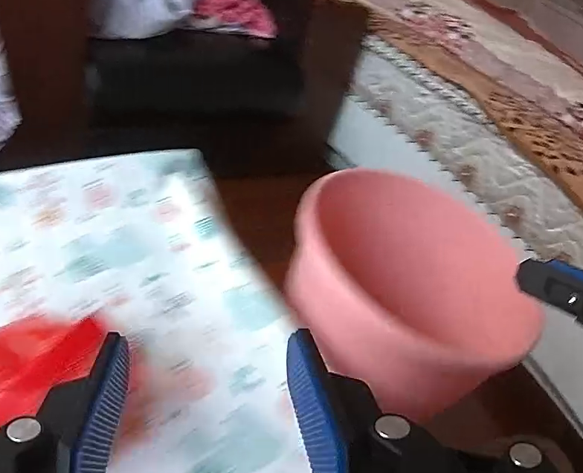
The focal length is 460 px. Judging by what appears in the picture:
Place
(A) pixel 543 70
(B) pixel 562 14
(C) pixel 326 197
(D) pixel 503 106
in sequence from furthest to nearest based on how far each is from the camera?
(B) pixel 562 14, (A) pixel 543 70, (D) pixel 503 106, (C) pixel 326 197

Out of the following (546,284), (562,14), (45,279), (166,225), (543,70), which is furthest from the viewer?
(562,14)

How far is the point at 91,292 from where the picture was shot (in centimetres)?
27.4

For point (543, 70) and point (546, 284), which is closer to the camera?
point (546, 284)

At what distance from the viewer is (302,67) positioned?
1.14 m

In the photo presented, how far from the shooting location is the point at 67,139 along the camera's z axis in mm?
881

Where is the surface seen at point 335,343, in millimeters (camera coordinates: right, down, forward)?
(32, 75, 317)

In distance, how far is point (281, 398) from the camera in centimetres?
26.1

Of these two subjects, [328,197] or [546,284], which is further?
[328,197]

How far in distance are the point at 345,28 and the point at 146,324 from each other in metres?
1.08

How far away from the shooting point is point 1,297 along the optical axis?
0.24m

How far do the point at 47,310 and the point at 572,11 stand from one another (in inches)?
137.13

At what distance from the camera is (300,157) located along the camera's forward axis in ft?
4.44

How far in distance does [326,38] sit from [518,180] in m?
0.59

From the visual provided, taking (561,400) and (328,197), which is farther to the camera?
(561,400)

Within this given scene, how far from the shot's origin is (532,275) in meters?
0.22

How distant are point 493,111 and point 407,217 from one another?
0.65 meters

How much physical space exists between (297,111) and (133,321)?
1016 mm

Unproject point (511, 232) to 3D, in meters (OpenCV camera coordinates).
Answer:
(0.509, -0.008, 0.966)

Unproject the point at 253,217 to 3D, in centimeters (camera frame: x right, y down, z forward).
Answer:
(-9.7, -5.0, 119.1)

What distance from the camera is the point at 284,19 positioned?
1.15 metres

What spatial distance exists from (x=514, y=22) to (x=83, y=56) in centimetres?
181.4

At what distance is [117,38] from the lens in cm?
89.6
